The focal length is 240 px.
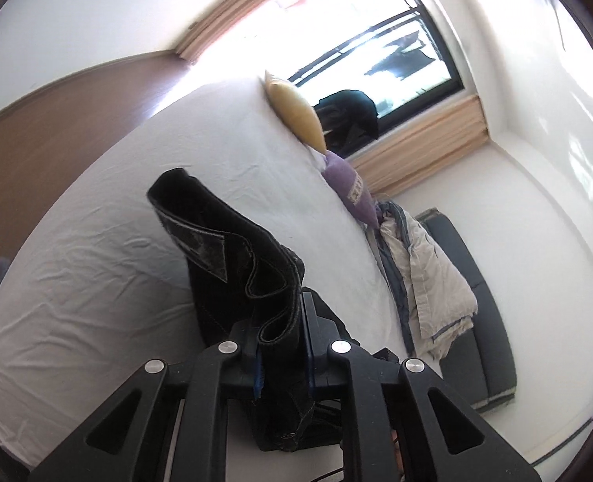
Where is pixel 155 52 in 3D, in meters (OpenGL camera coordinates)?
(-1.089, 1.496, -1.210)

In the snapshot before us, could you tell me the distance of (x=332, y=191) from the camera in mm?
1067

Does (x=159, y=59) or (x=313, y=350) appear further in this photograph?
(x=159, y=59)

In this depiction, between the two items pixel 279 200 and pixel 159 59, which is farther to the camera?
pixel 159 59

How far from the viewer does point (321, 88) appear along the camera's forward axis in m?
2.250

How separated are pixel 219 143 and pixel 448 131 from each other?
2.684m

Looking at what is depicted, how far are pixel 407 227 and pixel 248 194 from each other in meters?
1.080

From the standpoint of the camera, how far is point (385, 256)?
124.9 cm

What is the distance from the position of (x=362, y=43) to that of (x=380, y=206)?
197.6 cm

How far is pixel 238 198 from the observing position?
1.292 ft

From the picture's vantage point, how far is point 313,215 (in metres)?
0.688

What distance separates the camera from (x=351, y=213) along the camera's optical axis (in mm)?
1192

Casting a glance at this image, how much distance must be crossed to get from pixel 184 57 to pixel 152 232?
231.7 cm

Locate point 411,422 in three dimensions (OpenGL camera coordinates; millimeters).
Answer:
(33, -51, -48)

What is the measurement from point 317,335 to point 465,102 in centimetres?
294.6

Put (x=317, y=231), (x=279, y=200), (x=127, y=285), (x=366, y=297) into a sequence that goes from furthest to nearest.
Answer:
(x=366, y=297) → (x=317, y=231) → (x=279, y=200) → (x=127, y=285)

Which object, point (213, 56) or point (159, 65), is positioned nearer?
point (159, 65)

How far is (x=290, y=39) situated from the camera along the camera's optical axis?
1.969 metres

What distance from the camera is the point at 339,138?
208.7 centimetres

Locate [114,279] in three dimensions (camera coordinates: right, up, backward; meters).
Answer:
(-0.157, -0.034, -0.163)

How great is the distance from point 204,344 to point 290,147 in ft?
2.469

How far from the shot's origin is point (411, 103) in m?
2.161

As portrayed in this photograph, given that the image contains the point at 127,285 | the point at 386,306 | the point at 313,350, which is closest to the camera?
the point at 313,350
